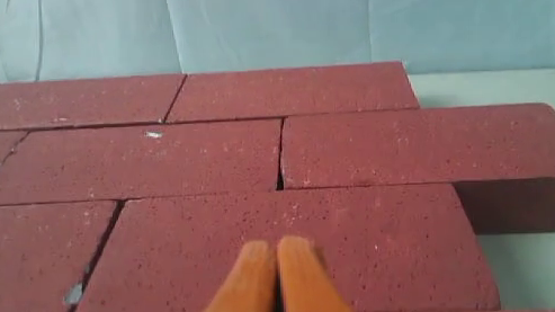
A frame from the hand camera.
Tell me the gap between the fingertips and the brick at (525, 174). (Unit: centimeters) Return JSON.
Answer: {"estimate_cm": 33.4}
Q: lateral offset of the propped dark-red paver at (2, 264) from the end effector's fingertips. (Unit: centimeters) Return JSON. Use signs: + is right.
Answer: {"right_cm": -17.7}
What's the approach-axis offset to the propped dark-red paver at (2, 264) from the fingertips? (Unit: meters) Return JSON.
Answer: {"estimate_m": 0.210}
